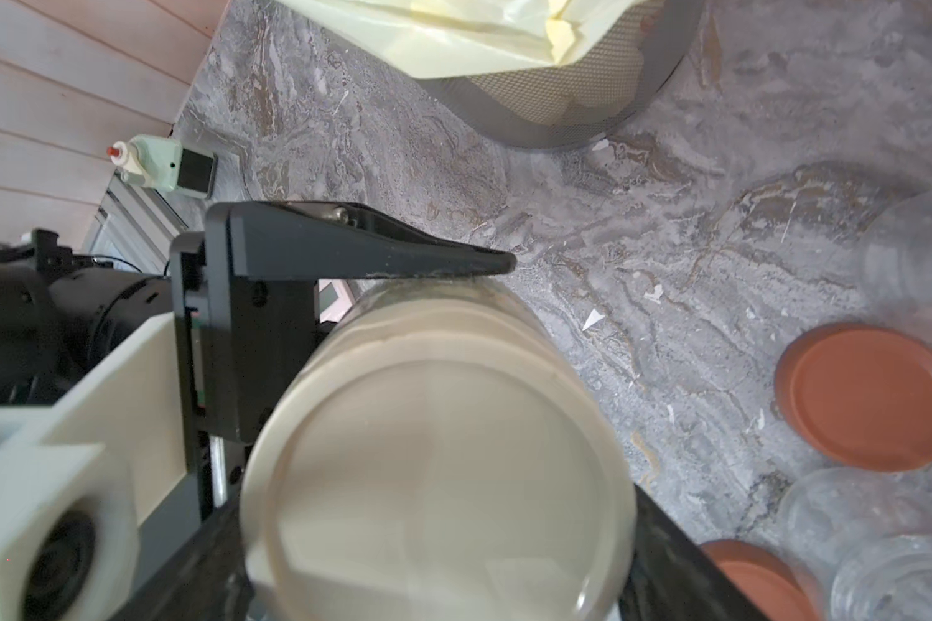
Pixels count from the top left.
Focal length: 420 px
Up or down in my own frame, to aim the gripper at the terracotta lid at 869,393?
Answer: Down
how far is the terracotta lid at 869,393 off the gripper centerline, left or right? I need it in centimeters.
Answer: 26.1 cm to the right
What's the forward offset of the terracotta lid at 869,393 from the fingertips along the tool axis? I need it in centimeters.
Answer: Roughly 13.6 cm
